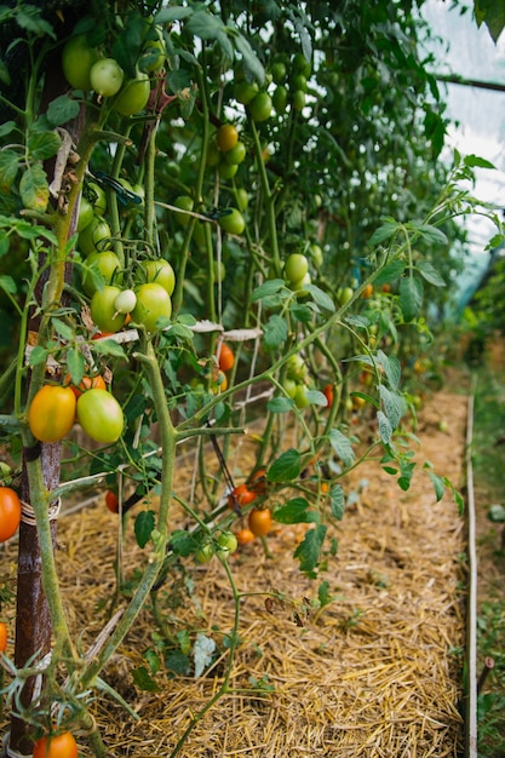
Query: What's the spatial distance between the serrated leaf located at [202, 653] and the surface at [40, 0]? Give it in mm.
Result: 916 mm
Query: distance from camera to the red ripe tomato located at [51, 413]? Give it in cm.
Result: 87.0 cm
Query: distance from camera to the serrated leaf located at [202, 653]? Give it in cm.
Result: 126.8 cm
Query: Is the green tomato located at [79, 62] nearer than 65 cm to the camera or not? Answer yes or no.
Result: no
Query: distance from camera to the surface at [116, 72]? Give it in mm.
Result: 879 mm
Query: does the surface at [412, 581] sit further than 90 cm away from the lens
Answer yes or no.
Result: yes
